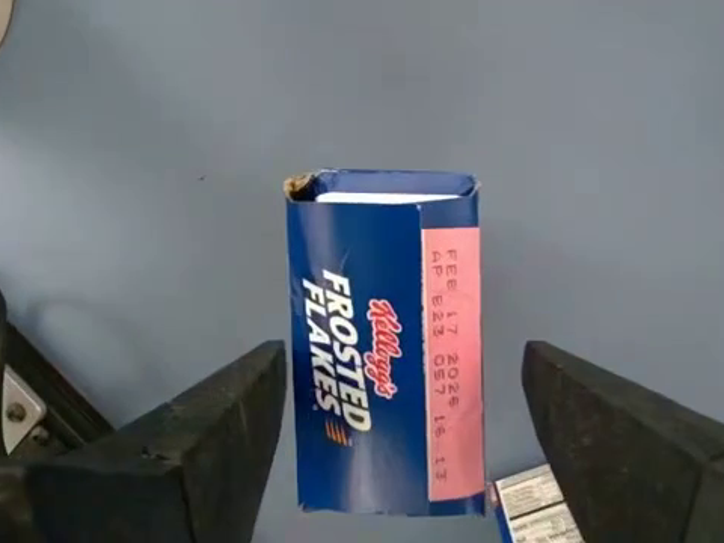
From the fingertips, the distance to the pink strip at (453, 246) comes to 3.1cm.
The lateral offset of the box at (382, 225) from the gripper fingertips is 0.6cm to the left.
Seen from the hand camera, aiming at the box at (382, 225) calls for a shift up.
